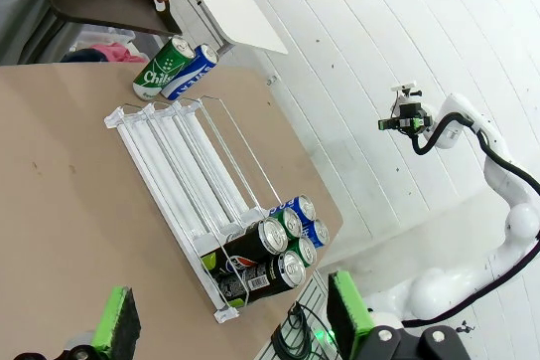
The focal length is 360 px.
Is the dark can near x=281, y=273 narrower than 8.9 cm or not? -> Yes.
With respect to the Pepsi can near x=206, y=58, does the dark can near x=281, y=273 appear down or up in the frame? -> Down.
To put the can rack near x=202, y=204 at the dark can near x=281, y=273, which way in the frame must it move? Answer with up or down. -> Down.
